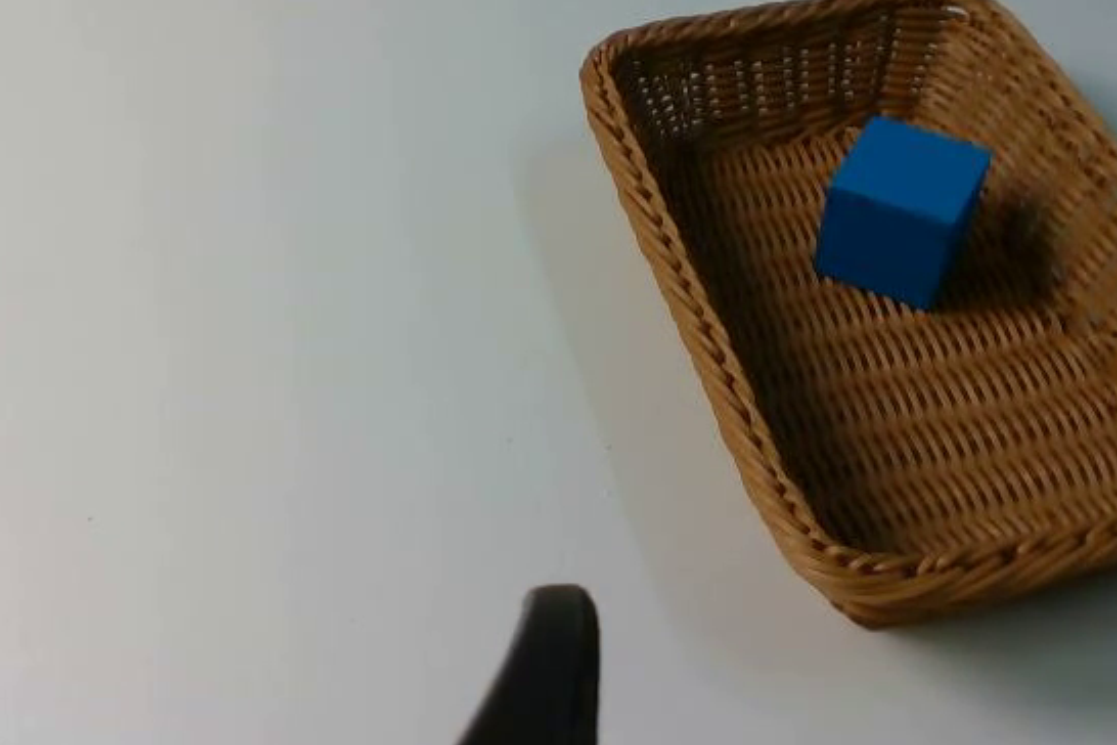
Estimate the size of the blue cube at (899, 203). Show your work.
Real span ~ 6.8 cm
Endpoints: (869, 288), (925, 132)
Span in pixels = sqrt((925 - 869)**2 + (288 - 132)**2) = 166 px
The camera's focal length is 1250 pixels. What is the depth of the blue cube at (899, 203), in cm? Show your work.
Depth = focal length * real span / span in pixels = 1250 * 6.8 / 166 = 51.2 cm
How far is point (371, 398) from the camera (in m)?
0.516
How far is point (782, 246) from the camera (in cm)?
55.6
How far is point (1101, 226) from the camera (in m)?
0.510
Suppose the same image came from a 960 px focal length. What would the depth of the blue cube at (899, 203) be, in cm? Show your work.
Depth = focal length * real span / span in pixels = 960 * 6.8 / 166 = 39.3 cm
